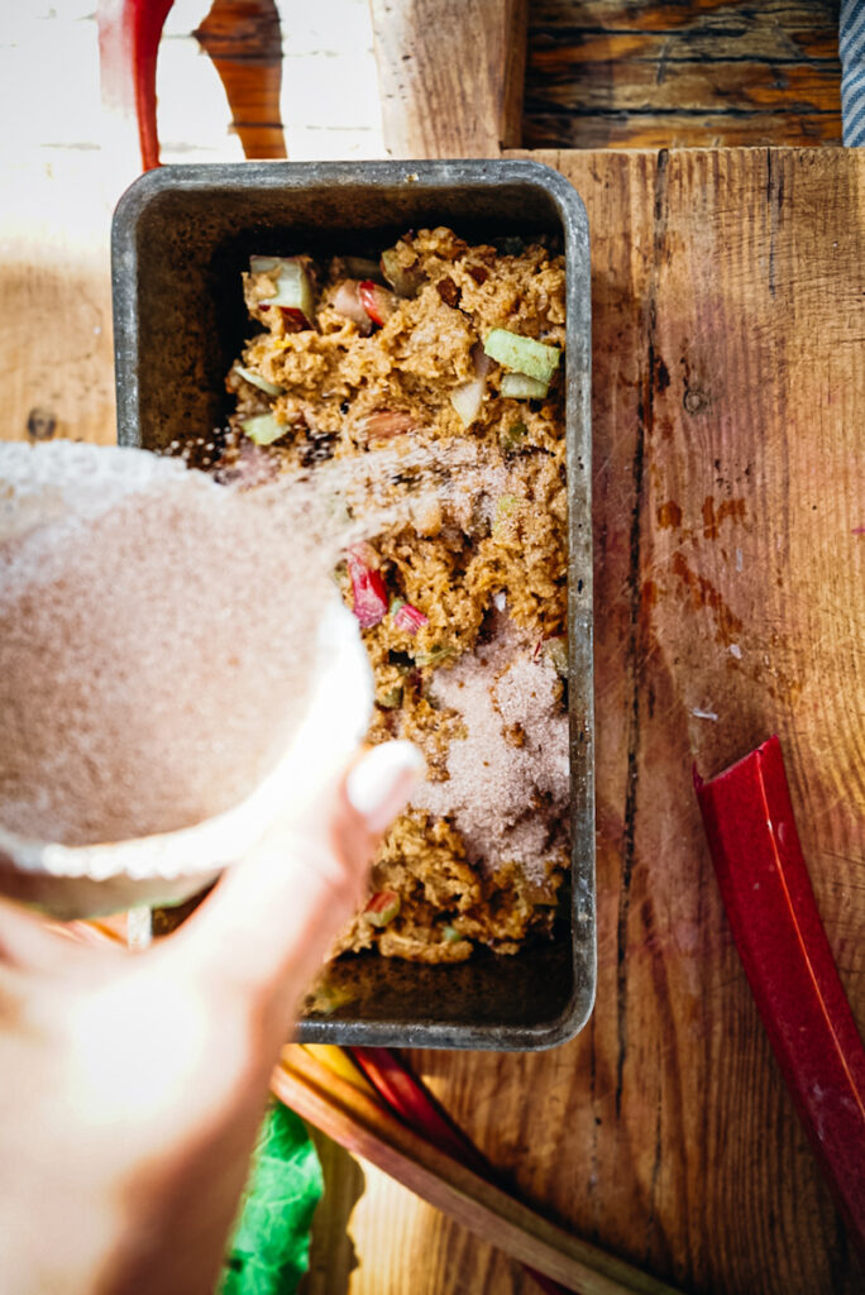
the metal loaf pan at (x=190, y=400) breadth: 4.7 in
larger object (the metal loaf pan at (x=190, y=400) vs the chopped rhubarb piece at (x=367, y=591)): the metal loaf pan
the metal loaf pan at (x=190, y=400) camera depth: 12.5 in
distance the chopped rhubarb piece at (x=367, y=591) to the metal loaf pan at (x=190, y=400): 2.8 in
